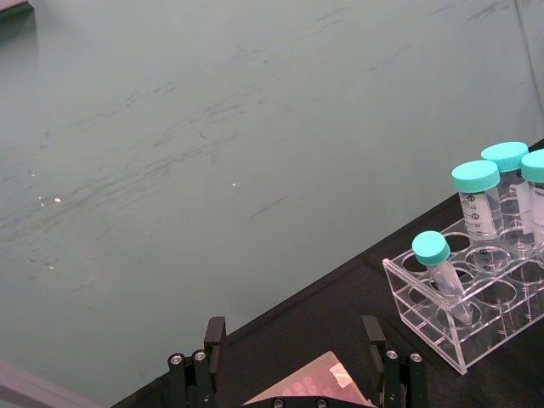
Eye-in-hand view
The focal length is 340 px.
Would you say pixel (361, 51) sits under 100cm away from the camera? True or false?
True
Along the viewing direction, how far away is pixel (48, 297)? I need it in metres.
About 0.651m
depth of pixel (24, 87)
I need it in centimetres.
About 58.1cm
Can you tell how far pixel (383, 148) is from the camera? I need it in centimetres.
About 85.3cm
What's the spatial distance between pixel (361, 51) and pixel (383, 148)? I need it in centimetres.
About 24.0cm
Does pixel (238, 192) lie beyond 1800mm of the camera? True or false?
False
